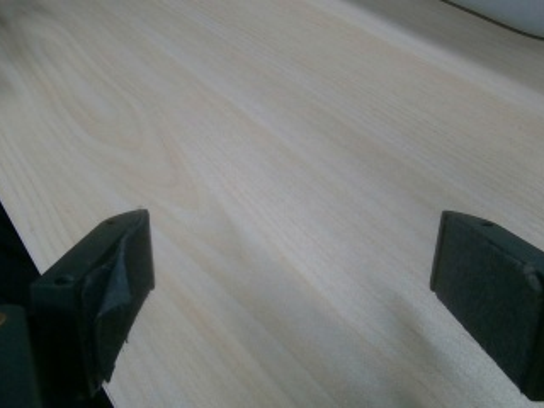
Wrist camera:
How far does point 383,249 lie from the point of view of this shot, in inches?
Roughly 5.3 inches from the viewpoint.
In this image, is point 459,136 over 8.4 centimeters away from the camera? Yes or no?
yes
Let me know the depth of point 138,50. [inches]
The depth is 8.3 inches.
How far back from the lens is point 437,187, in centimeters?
Close to 14.5 centimeters.
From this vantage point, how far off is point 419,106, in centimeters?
16.6 centimeters from the camera.
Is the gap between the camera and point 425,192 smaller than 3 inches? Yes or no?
no
